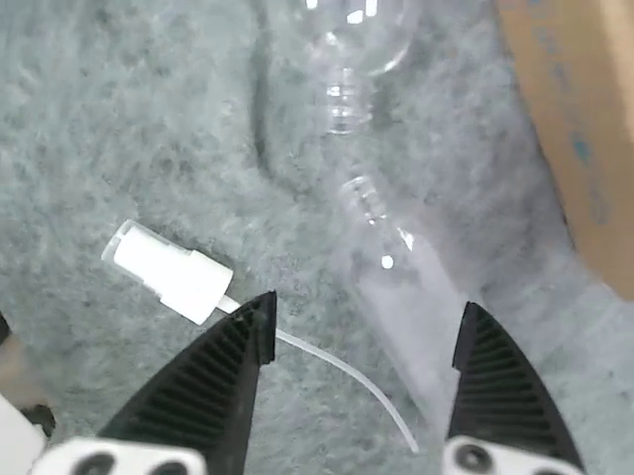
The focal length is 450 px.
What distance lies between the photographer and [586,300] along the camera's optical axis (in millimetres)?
204

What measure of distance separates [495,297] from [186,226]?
0.133 metres

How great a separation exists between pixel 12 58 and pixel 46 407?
0.464ft

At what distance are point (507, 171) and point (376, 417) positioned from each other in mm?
127

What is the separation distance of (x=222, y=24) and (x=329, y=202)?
2.75 inches

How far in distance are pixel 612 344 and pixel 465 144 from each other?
13.2 centimetres

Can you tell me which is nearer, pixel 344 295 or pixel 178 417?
pixel 178 417

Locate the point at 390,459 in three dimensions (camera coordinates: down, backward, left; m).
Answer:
(0.112, -0.227, -0.033)

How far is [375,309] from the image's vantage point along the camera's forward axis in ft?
0.626

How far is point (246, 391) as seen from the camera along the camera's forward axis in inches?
4.07

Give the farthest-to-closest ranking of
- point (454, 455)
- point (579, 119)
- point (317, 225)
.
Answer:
point (317, 225) > point (579, 119) > point (454, 455)

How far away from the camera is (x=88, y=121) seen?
150 mm

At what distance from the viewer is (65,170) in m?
0.156

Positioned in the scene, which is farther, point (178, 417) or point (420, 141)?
point (420, 141)

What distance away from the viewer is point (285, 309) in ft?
0.608

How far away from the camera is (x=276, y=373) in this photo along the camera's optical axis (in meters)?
0.198

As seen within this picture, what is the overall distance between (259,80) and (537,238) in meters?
0.129

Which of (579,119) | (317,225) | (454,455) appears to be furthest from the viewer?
(317,225)

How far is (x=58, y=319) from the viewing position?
6.98 inches

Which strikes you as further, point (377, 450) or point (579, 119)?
point (377, 450)

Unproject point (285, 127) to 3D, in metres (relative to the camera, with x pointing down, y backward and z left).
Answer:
(-0.039, -0.158, 0.014)

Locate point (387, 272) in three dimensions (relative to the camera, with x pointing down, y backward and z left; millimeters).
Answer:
(14, -185, -26)

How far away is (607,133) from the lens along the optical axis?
0.120 meters
